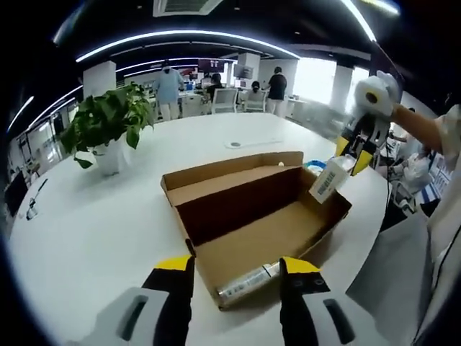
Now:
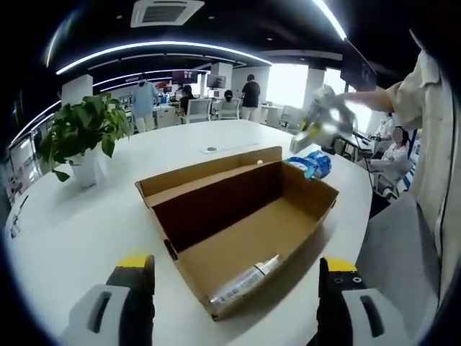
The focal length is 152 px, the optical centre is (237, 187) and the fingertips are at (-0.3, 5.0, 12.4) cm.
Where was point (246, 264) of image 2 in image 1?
[255, 264]
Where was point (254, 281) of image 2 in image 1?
[260, 280]
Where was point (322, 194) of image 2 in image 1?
[336, 205]
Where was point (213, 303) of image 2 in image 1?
[221, 295]
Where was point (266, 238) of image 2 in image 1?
[277, 240]
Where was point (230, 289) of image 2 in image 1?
[238, 284]
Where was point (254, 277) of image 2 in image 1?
[260, 276]
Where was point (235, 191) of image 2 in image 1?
[255, 193]
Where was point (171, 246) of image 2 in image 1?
[191, 245]
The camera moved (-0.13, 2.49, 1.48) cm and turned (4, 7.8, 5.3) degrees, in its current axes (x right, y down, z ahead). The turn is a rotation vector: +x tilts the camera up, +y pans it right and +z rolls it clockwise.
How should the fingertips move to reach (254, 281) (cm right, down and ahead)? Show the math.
Match in image 1: (260, 280)
Lens distortion: too large to triangulate
Estimated depth ≈ 16.7 cm
Right of the camera ≈ 2.2 cm
Down from the camera ≈ 11.9 cm
Offset = (right, down, depth) − fingertips = (2.2, 11.9, 16.7) − (-0.3, 5.0, 12.4) = (2.5, 6.9, 4.3) cm
Would closing now pinch that exact spot? no
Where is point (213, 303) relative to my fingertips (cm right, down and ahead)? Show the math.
Match in image 1: (221, 295)
Lens distortion: significant, but it mostly cancels in the depth
With the camera's turn undone = (221, 295) rotated by (-4, -7.8, -5.3) degrees = (210, 316)
Shift in y = 316 − 303 = 13 px
Pixels from centre = 316 − 187 = 129 px
Depth = (focal length × move down − pixels from centre × move ahead) / shift = (152 × 2.49 − 129 × 1.48) / 13 = (378.48 − 190.92) / 13 = 187.56 / 13 = 14.4 cm
Right of the camera ≈ -2.9 cm
Down from the camera ≈ 14.0 cm
Offset = (right, down, depth) − fingertips = (-2.9, 14.0, 14.4) − (-0.3, 5.0, 12.4) = (-2.6, 9.0, 2.0) cm
Would closing now pinch that exact spot? no
